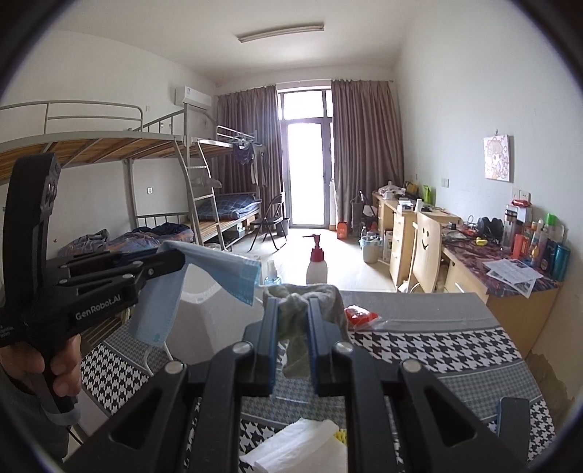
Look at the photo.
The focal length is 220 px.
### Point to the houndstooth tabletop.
(419, 344)

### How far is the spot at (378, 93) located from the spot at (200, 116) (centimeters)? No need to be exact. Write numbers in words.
three hundred twelve centimetres

